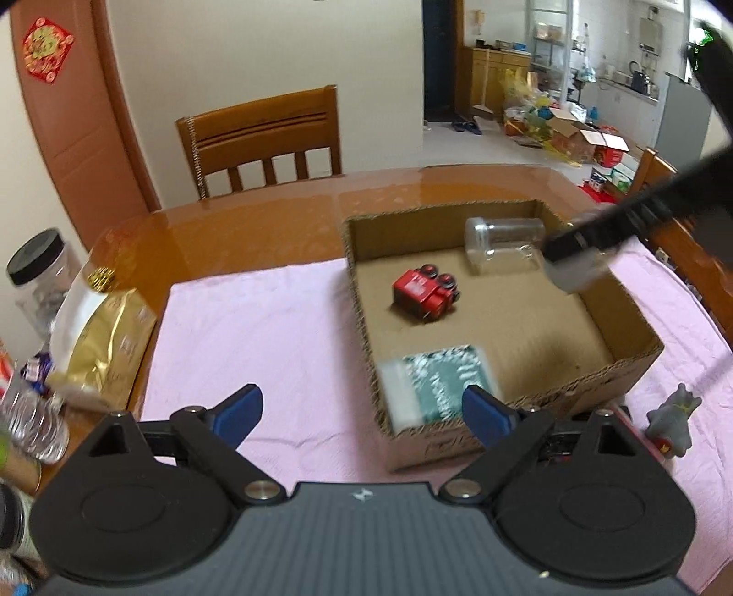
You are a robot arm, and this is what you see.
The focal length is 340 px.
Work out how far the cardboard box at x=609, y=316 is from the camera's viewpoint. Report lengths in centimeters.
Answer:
It's roughly 27.7 cm from the lens.
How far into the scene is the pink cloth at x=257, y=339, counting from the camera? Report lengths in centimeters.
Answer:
I'd estimate 33.7 cm.
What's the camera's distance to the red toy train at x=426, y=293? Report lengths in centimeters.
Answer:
That's 31.4 cm.
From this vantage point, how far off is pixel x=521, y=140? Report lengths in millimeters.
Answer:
About 2802 mm from the camera.
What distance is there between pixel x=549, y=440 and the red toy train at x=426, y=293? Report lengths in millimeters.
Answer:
It's about 238 mm.
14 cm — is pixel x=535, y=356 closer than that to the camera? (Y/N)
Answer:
N
